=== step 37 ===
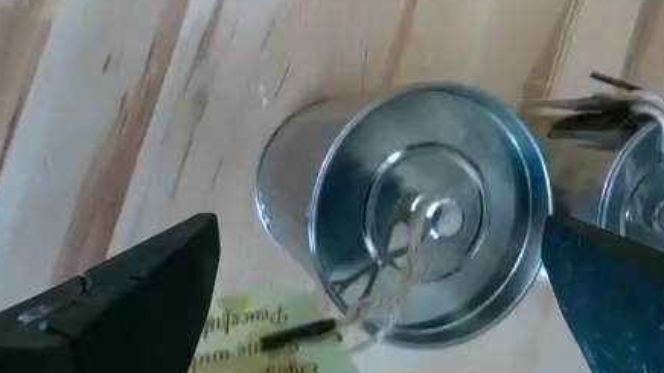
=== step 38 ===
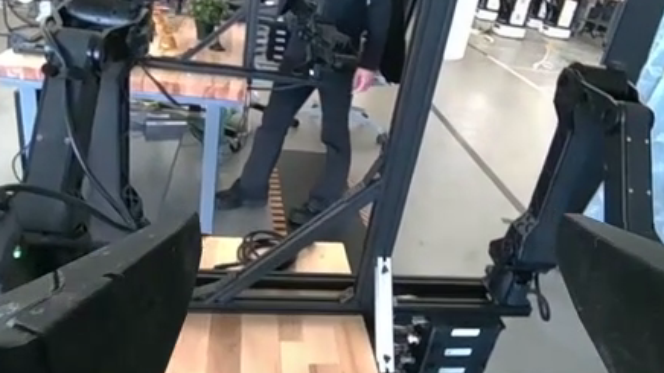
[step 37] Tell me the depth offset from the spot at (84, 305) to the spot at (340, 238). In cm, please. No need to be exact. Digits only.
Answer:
7
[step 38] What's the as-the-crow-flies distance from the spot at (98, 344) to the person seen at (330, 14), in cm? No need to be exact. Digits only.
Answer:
173
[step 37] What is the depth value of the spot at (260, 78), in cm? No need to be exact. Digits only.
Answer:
21
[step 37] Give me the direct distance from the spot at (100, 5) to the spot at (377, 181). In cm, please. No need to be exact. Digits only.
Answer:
13
